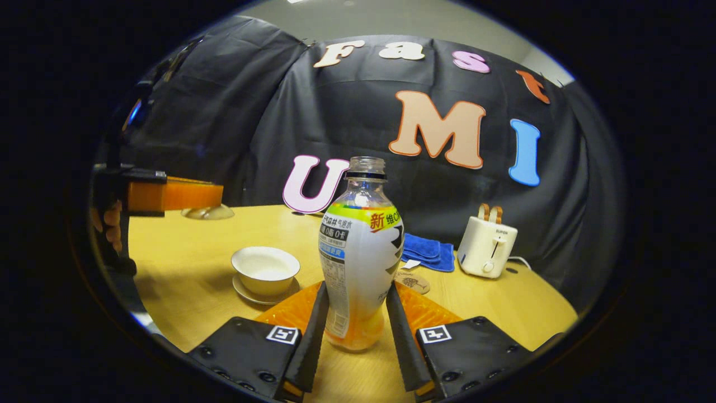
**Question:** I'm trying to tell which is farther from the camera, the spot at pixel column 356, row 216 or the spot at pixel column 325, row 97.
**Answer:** The spot at pixel column 325, row 97 sits farther back.

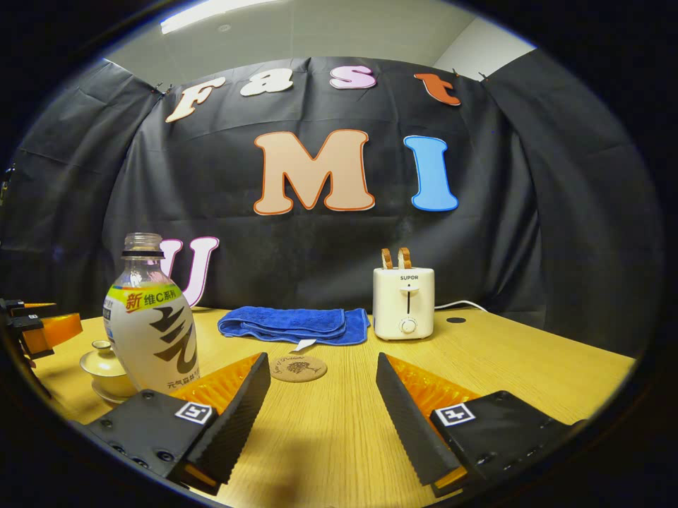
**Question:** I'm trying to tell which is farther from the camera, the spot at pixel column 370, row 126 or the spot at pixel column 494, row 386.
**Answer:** The spot at pixel column 370, row 126 sits farther back.

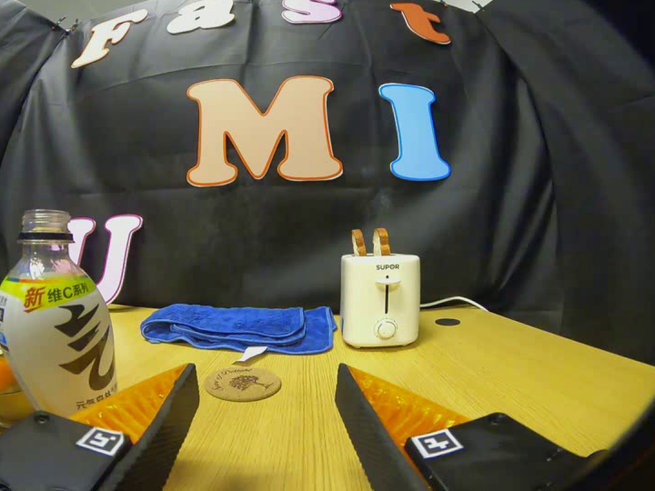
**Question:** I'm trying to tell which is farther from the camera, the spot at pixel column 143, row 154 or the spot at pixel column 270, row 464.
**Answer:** The spot at pixel column 143, row 154 sits farther back.

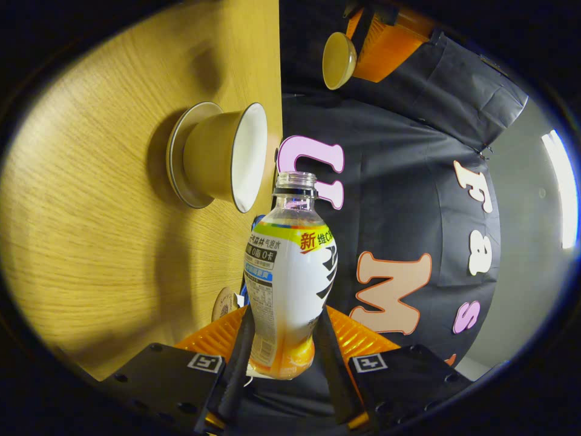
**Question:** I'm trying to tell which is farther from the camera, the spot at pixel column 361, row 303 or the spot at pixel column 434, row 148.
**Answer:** The spot at pixel column 434, row 148 sits farther back.

